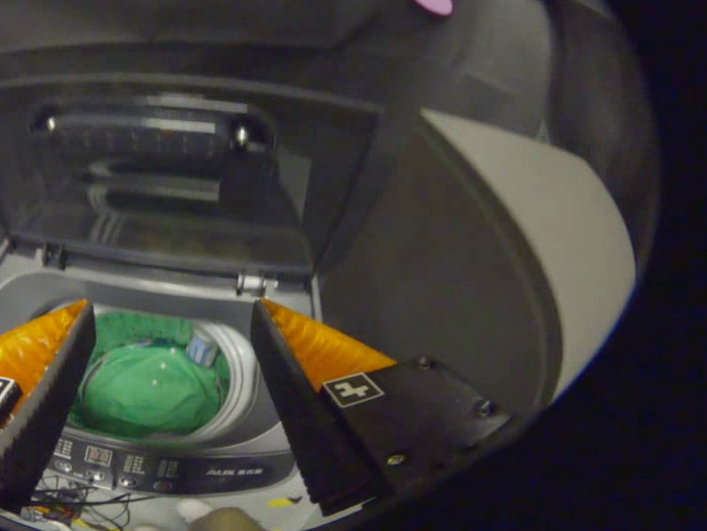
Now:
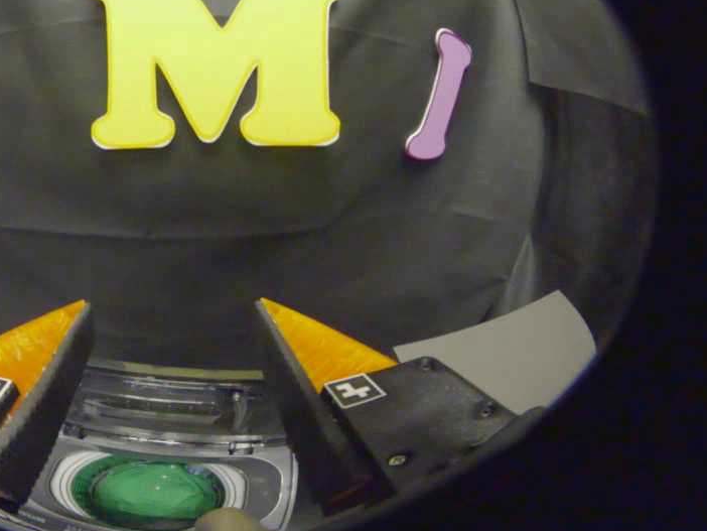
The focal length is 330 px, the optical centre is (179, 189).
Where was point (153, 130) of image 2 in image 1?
out of view
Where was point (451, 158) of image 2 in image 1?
[460, 24]
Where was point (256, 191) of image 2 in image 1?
[259, 2]
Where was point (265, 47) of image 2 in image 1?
out of view
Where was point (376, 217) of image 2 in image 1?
[384, 53]
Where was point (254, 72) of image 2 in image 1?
out of view
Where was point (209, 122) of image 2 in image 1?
out of view
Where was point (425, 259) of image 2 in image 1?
hidden
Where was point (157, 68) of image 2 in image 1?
out of view
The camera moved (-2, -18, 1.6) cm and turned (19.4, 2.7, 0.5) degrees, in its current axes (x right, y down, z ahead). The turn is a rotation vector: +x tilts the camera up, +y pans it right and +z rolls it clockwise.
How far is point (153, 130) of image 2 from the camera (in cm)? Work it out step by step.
Same point in image 1: out of view, so can't triangulate
Depth: about 45.4 cm
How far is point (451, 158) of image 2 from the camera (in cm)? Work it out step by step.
Same point in image 1: (460, 24)
Lens distortion: too large to triangulate
Depth: about 52.2 cm
